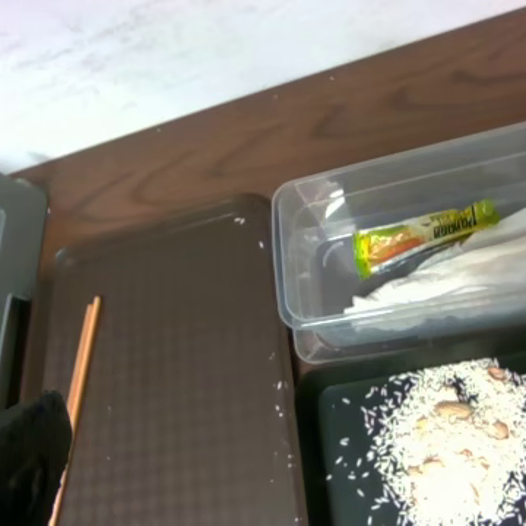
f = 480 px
Which way is the brown tray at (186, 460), left or right of the gripper jaws?
Answer:
Left
From this vantage point, how far off is the brown tray? [cm] Round it.
Answer:
43 cm
